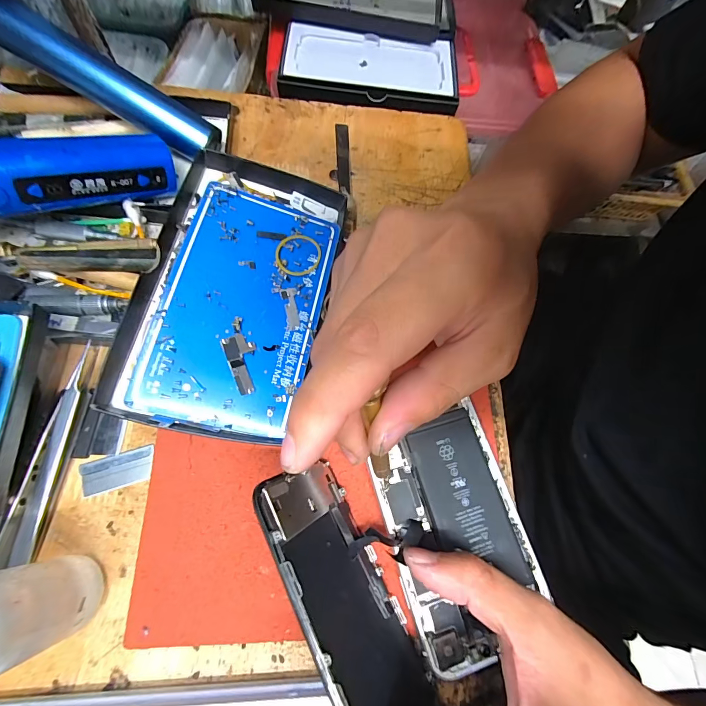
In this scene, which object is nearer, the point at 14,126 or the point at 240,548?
the point at 240,548

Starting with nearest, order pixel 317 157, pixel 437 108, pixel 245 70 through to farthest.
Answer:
pixel 317 157, pixel 437 108, pixel 245 70

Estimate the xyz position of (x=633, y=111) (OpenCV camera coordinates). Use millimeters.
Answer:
(190, -164, 241)

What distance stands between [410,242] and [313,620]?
0.143m

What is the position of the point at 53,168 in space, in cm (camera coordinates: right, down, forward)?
(-17.1, -10.5, 20.3)

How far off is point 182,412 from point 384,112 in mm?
304

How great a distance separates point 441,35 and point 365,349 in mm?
438

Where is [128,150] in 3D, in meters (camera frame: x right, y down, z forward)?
(-0.145, -0.131, 0.230)

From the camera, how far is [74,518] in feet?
0.633

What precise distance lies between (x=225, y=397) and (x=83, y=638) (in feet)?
0.438

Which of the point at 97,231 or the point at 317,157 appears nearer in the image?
the point at 97,231

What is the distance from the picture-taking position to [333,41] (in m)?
0.369

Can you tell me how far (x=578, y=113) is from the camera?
0.240 metres

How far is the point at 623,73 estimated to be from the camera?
0.244m

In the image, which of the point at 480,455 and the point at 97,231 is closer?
the point at 480,455

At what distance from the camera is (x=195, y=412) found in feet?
0.652

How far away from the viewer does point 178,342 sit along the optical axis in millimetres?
200

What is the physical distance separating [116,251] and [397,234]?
0.632ft

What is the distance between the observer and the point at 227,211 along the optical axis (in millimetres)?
226

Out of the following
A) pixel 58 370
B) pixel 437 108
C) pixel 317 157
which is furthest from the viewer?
pixel 437 108

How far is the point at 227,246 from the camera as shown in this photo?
8.70 inches

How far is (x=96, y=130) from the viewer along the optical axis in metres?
0.264

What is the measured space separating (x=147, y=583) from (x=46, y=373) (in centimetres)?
13.3
